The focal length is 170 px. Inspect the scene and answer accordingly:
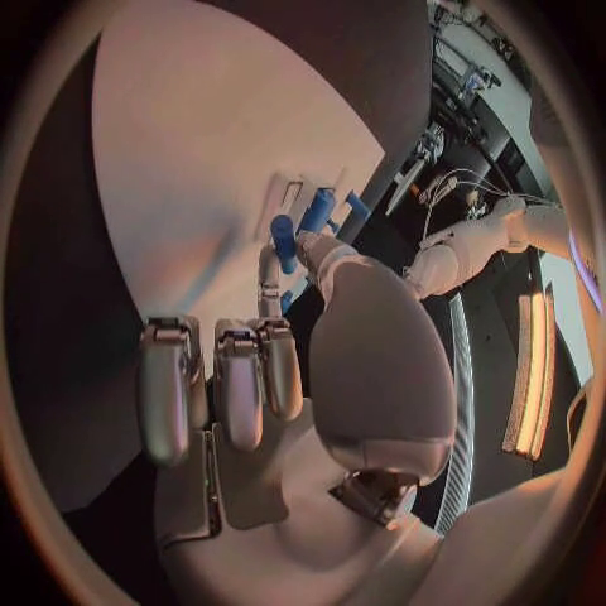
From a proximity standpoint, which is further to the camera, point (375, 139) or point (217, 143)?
point (375, 139)

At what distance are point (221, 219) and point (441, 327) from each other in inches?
97.95

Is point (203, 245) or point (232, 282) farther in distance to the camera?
point (232, 282)

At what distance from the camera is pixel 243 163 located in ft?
0.296

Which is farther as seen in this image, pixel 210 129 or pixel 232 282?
pixel 232 282

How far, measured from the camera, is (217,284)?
15.2 cm

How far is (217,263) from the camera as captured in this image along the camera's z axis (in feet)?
0.438

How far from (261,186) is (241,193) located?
18mm

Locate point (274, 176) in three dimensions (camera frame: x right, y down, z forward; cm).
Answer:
(-1.9, -7.9, 11.9)

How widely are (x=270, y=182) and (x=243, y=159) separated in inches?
1.36

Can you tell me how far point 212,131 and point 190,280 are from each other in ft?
0.292

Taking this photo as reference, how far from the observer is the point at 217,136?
0.219ft

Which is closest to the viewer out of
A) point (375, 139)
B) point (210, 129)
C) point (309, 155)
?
point (210, 129)

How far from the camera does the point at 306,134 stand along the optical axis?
0.357 feet

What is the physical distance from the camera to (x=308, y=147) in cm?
12.1

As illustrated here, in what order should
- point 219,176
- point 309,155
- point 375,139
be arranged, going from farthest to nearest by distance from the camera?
point 375,139 > point 309,155 > point 219,176

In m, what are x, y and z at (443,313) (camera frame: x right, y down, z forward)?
(2.080, 0.139, 1.914)

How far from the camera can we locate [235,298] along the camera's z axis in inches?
7.82

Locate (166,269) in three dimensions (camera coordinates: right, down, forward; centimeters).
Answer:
(-8.8, -1.7, 9.2)

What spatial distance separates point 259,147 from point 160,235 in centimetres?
7.4

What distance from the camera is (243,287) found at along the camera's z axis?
19.7 centimetres

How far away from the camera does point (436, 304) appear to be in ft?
6.167

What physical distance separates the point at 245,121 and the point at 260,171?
34 millimetres
